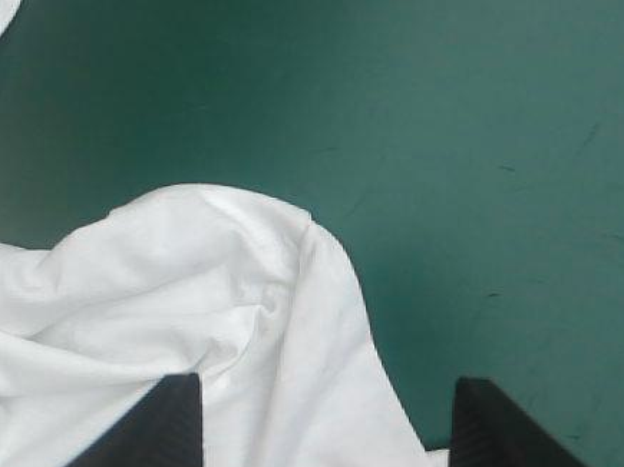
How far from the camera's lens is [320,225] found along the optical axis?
0.315 m

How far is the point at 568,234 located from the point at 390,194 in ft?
0.256

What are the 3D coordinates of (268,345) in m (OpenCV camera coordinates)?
(-0.019, 0.050, 0.314)

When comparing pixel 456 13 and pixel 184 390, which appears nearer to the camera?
pixel 184 390

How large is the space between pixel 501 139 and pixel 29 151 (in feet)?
0.697

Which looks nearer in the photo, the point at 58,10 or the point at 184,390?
the point at 184,390

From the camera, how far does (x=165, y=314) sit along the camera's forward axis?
31.7 centimetres

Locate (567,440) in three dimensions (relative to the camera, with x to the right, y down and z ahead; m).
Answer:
(0.109, 0.089, 0.304)

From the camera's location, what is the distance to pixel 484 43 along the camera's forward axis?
312mm

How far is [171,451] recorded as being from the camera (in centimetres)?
10.0

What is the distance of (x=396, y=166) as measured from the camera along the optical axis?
31.3 centimetres

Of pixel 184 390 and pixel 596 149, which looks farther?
pixel 596 149

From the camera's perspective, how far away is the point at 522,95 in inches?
12.19

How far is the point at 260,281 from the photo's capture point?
0.314 m

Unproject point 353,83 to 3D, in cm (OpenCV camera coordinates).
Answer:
(1.9, -6.7, 31.7)

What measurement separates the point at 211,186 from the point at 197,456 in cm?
21.0

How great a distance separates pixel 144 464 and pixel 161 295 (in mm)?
234

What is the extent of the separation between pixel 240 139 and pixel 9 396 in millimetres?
153

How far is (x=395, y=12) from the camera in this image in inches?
12.46

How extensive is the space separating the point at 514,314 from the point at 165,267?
15.4cm

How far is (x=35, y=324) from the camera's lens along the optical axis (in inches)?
12.28
